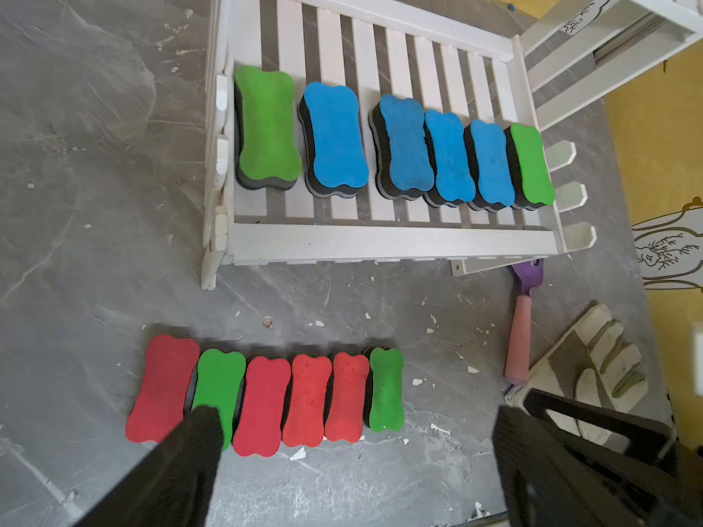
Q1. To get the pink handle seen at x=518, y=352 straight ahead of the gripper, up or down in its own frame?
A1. down

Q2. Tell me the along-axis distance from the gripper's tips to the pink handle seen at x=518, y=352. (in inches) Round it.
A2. 10 in

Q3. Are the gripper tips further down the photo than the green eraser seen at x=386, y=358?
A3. yes

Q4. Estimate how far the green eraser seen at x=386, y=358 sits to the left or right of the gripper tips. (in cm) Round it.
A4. right 4 cm

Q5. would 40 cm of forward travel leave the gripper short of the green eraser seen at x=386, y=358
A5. no

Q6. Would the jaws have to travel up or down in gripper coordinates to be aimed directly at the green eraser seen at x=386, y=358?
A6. down

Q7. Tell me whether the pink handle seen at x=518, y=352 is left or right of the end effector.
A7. right

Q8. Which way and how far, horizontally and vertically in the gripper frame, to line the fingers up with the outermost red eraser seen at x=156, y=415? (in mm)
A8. left 149 mm; down 152 mm

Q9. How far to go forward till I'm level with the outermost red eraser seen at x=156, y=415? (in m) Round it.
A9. 0.12 m

